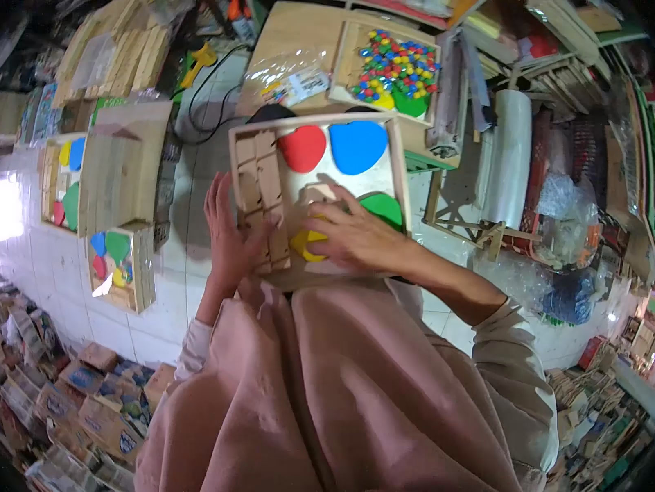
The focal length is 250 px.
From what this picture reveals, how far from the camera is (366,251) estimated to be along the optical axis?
323 mm

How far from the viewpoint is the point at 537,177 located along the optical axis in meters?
0.662

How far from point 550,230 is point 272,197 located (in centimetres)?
95.5

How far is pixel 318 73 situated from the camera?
516 mm

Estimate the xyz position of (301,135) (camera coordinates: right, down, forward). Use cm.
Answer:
(-4.1, -17.4, 37.0)

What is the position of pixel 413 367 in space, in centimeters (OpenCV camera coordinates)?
(6.7, 9.5, 17.3)

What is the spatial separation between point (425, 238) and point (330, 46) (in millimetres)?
806

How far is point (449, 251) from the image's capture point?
1.006 metres

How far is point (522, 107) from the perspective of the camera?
0.548m

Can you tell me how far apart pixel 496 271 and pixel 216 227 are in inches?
41.66

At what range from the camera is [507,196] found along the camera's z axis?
631 mm

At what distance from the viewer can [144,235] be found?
61.8 cm

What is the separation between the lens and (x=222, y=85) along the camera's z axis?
78.2cm

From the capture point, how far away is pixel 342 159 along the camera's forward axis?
384mm

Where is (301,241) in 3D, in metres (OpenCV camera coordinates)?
(-0.040, -0.007, 0.392)

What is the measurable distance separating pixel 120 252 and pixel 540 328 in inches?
86.47

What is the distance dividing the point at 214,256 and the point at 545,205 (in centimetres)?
96.1

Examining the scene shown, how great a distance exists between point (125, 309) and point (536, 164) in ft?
5.070
